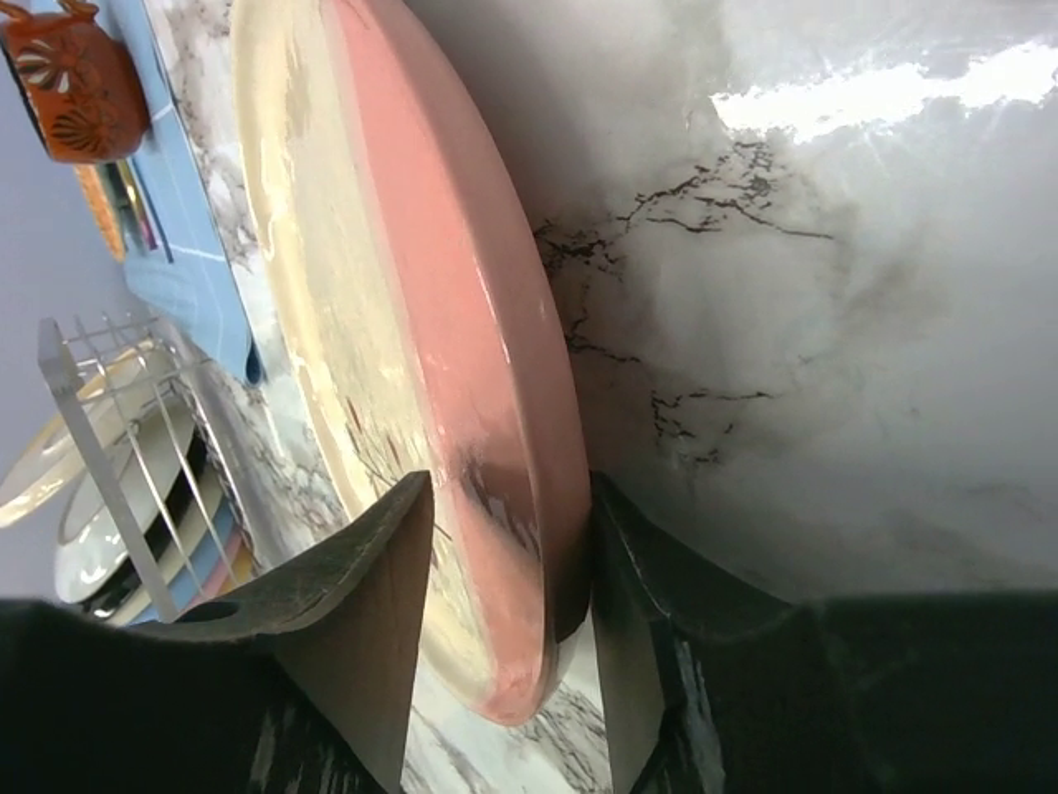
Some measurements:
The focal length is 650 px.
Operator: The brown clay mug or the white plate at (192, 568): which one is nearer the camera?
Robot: the brown clay mug
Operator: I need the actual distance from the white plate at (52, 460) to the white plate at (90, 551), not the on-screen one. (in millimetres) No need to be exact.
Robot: about 87 millimetres
